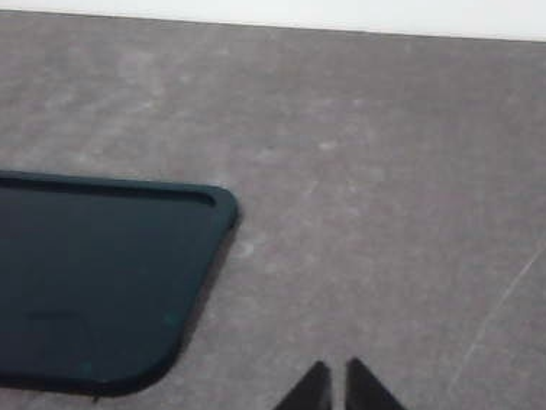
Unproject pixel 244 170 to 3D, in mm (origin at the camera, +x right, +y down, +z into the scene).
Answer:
(-19, -23, 440)

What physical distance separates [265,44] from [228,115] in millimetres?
173

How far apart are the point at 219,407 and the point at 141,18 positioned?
559mm

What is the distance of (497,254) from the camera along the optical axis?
352 millimetres

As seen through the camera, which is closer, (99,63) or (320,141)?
(320,141)

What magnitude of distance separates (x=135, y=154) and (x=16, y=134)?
0.302 ft

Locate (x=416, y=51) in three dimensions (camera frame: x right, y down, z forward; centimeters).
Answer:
(14.3, -15.3, 64.5)

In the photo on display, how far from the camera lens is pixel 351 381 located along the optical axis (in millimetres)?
109

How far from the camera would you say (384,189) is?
0.416 m

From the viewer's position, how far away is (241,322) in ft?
1.020

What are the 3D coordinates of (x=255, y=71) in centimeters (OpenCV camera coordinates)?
(-1.5, -12.0, 59.8)

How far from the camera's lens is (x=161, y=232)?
0.371 meters

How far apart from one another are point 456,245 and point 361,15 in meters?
0.396

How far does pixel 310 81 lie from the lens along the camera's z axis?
0.577 metres

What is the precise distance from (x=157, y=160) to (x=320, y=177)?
11.2cm

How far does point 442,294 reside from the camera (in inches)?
12.74

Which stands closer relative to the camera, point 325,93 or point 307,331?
point 307,331

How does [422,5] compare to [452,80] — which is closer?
[452,80]

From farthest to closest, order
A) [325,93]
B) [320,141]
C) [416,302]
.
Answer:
[325,93]
[320,141]
[416,302]

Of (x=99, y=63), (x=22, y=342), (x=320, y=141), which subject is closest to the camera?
(x=22, y=342)

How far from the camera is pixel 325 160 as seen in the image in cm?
45.1

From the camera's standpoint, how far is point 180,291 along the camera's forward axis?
0.323m

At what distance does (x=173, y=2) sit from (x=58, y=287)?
0.465m
